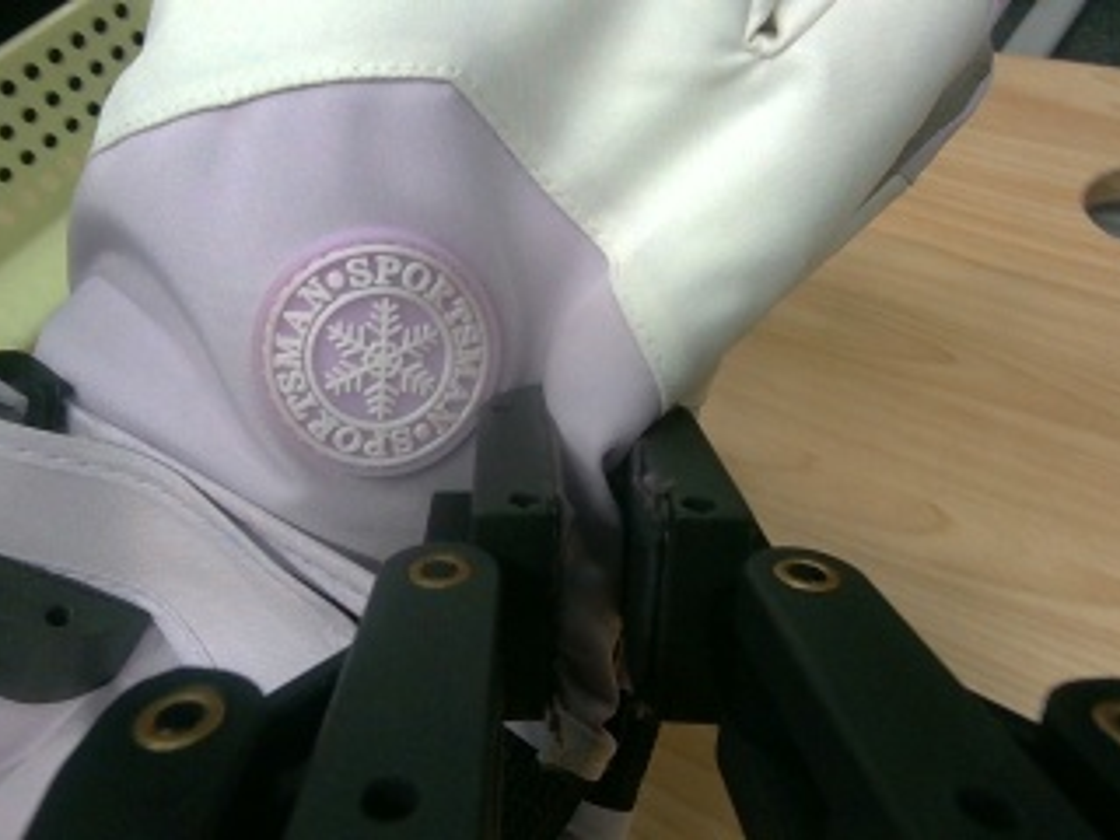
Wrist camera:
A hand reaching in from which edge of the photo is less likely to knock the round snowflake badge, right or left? Right
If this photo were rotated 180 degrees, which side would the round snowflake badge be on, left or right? Right
